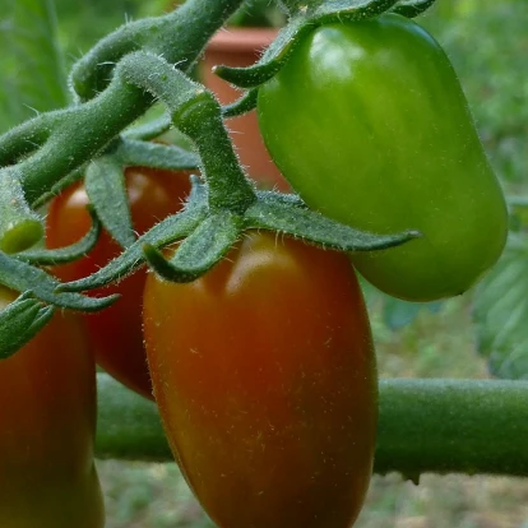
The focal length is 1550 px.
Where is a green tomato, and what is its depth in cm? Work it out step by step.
Location: (388, 151)
Edge pixels: (309, 31), (472, 283)
Apparent span = √((472 − 309)² + (283 − 31)²) = 300 px
Actual span ≈ 5.1 cm
Depth = focal length × actual span ÷ apparent span = 1550 × 5.1 ÷ 300 = 26.3 cm
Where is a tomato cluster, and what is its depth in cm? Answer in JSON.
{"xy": [228, 328], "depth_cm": 26.2}
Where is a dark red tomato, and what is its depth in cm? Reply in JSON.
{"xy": [269, 393], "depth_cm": 26.3}
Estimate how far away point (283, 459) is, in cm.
26.4
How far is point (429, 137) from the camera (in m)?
0.262
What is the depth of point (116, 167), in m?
0.312
